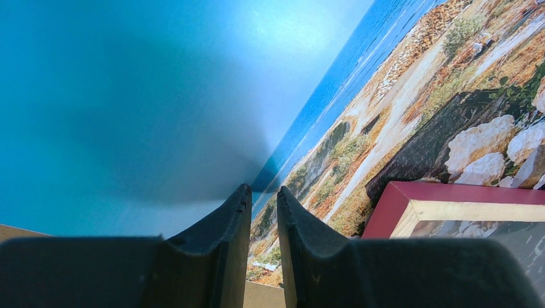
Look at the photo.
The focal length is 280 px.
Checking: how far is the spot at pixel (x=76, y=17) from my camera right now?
Around 9.7 centimetres
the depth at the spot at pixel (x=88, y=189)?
Around 12.8 centimetres
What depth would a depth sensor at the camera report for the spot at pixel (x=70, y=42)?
Around 9.9 centimetres
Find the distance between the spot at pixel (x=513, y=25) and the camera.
Around 13.5 centimetres
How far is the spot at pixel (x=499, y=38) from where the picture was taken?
Around 13.7 centimetres
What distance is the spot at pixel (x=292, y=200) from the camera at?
Around 11.7 centimetres
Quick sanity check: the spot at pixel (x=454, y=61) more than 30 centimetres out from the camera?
No
